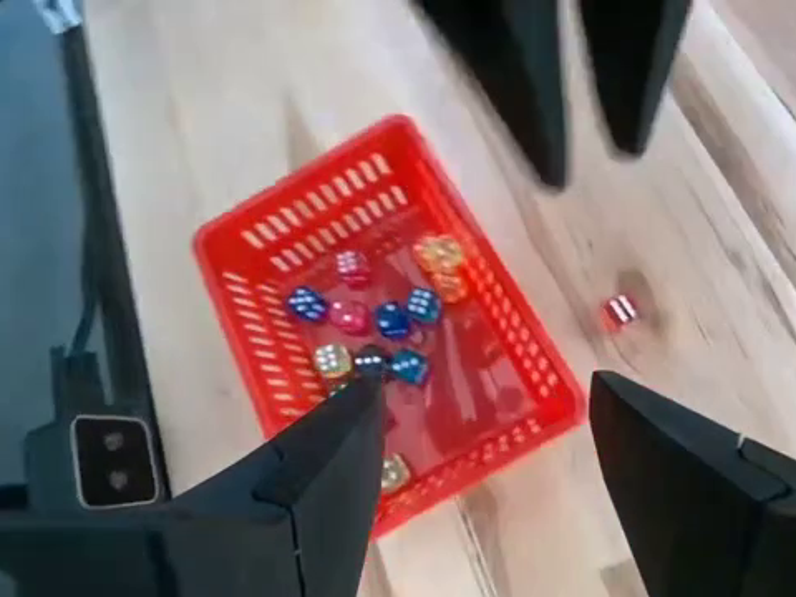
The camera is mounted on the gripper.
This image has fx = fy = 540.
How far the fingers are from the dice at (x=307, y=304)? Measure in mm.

About 179 mm

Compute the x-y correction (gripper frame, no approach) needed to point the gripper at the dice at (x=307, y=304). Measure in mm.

Left 80 mm, down 42 mm

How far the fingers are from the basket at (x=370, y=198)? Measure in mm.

About 182 mm

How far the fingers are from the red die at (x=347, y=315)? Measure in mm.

About 167 mm

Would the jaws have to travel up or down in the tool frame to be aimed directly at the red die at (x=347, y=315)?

Down

